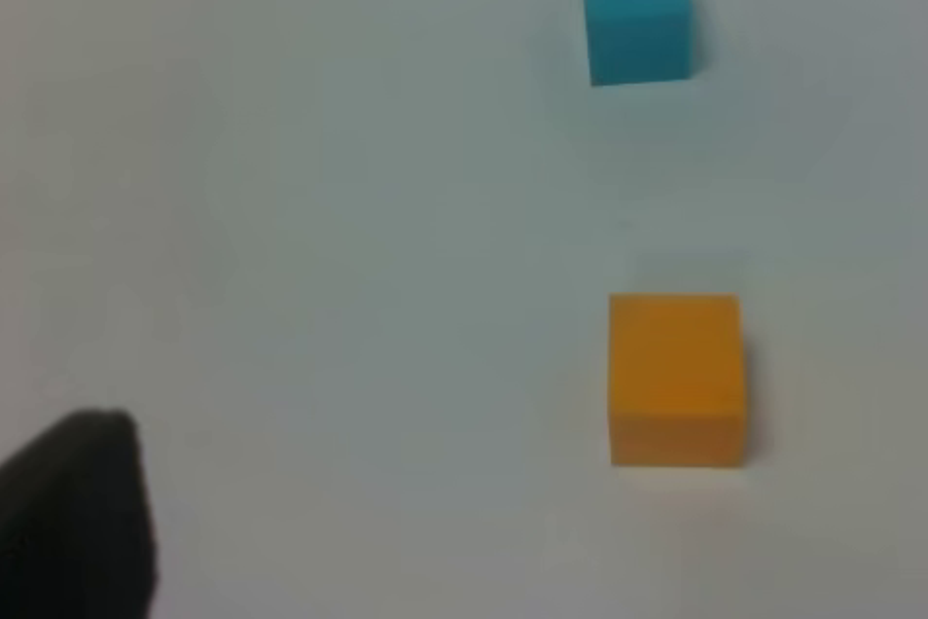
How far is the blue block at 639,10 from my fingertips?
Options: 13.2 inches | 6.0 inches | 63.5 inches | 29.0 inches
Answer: 13.2 inches
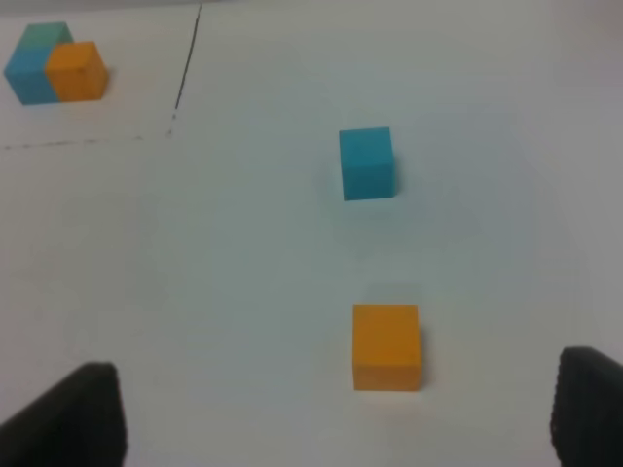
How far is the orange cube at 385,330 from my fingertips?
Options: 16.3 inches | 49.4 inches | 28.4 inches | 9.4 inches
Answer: 9.4 inches
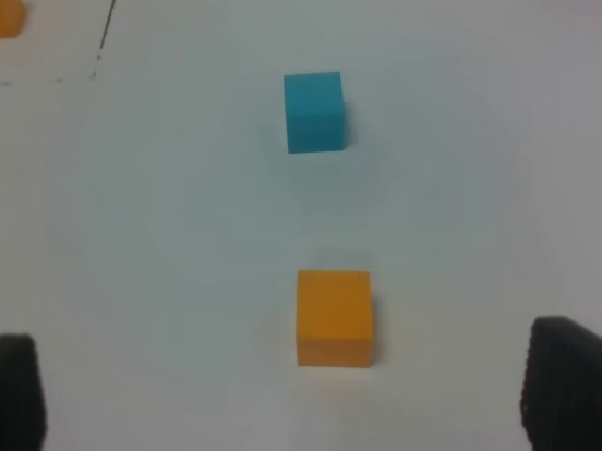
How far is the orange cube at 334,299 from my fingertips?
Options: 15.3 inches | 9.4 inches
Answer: 9.4 inches
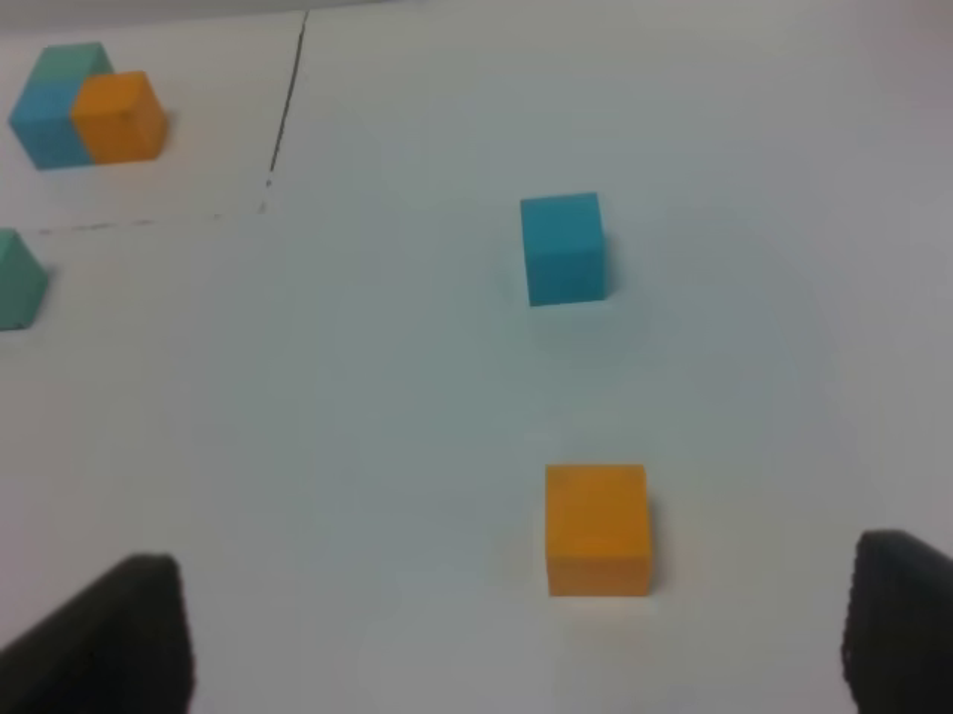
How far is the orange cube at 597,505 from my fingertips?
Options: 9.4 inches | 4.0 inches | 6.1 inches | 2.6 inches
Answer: 9.4 inches
